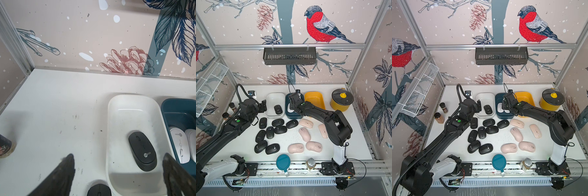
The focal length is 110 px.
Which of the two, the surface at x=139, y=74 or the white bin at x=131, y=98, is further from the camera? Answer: the surface at x=139, y=74
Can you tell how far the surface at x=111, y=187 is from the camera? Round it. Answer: 0.22 meters
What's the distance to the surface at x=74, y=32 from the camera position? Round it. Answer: 0.45 meters
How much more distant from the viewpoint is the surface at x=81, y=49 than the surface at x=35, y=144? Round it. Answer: 0.15 meters
